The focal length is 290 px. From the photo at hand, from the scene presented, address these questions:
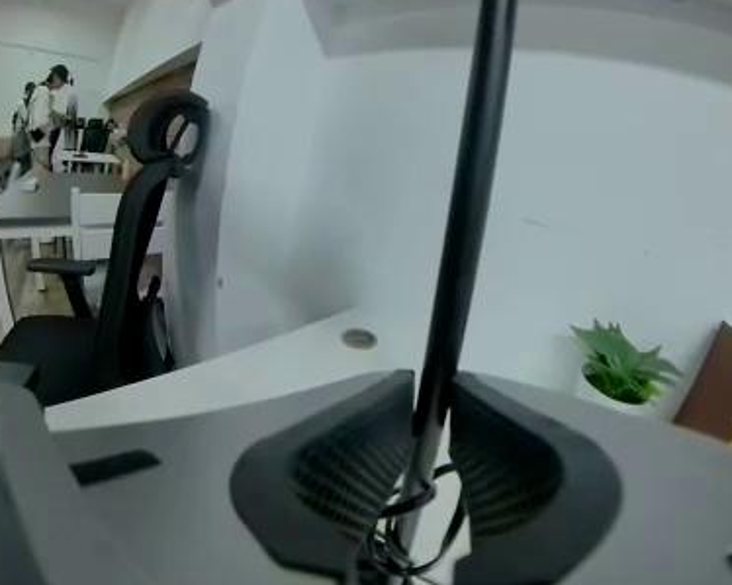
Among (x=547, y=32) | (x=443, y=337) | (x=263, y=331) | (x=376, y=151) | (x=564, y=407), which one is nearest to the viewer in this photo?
(x=564, y=407)

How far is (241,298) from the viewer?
0.752 m

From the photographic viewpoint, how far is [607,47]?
246 mm

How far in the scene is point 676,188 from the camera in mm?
249

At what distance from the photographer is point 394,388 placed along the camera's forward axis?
104mm

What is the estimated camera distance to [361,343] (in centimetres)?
55.1

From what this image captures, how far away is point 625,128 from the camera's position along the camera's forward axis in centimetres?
27.1

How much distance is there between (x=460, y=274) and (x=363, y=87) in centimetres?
62.8

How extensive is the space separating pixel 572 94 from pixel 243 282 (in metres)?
0.791

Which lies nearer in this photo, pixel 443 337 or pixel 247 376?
pixel 443 337

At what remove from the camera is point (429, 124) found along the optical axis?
0.468 meters

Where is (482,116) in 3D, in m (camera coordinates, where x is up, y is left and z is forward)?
(0.054, -0.035, 0.076)

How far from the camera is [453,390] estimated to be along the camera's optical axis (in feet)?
0.343

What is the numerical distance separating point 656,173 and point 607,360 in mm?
273

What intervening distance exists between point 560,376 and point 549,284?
0.156m

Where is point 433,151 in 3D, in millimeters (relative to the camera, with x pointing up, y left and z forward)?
(250, -115, 475)

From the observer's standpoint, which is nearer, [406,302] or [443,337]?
[443,337]

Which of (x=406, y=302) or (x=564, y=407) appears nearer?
(x=564, y=407)

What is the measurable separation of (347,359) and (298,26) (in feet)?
2.355

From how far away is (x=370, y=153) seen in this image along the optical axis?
0.565m

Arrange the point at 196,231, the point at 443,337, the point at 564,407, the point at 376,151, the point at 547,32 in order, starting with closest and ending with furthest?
the point at 564,407, the point at 443,337, the point at 547,32, the point at 376,151, the point at 196,231

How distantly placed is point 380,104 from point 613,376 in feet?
2.052

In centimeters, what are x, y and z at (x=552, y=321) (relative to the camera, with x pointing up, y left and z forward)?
(-5.7, -28.5, 40.8)
